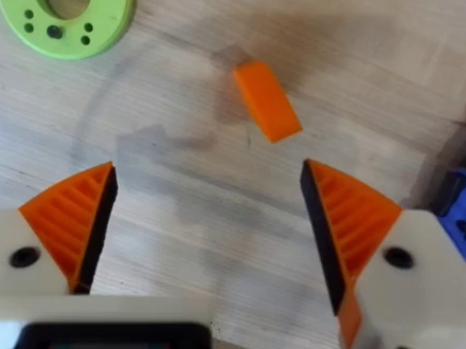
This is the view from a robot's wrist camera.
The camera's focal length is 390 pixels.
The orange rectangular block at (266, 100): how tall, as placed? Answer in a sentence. I'd say 8.6 cm.
